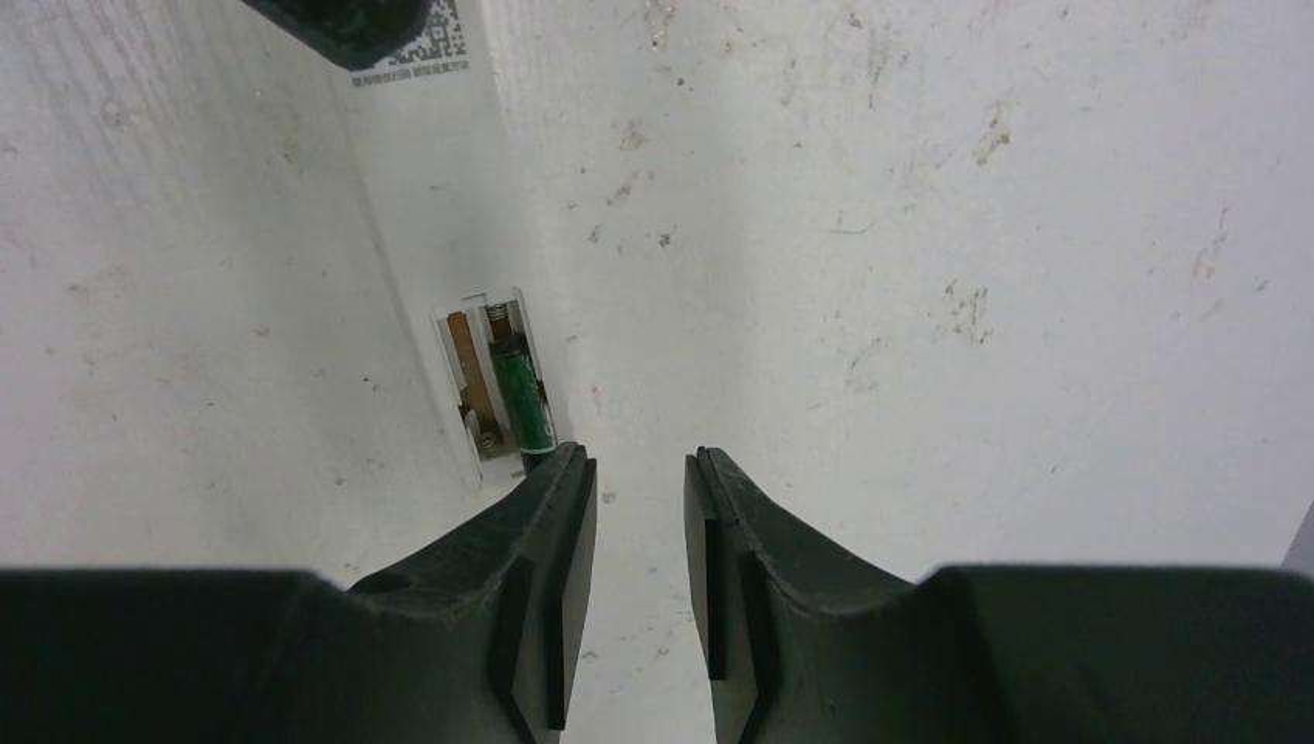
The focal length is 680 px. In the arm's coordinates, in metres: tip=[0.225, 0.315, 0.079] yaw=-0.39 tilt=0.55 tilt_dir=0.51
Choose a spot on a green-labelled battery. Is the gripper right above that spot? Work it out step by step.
Green-labelled battery: at (513, 365)
Going straight down, the gripper lands at: (561, 337)
Offset right in the picture ~ -0.019 m
Offset up in the picture ~ 0.003 m
Picture right, in the arm's axes = (cos(yaw), sin(yaw)) = (cos(-0.39), sin(-0.39)) = (0.925, -0.380)
Picture up, in the arm's axes = (-sin(yaw), cos(yaw)) = (0.380, 0.925)
Move = offset right * picture right + offset up * picture up = -0.019 * (0.925, -0.380) + 0.003 * (0.380, 0.925) = (-0.016, 0.010) m
Goal = tip + move = (0.225, 0.315) + (-0.016, 0.010) = (0.209, 0.325) m
Distance to move = sqrt((-0.016)**2 + 0.010**2) = 0.019 m
Lined up (within 0.02 m)? 0.019 < 0.02, so yes
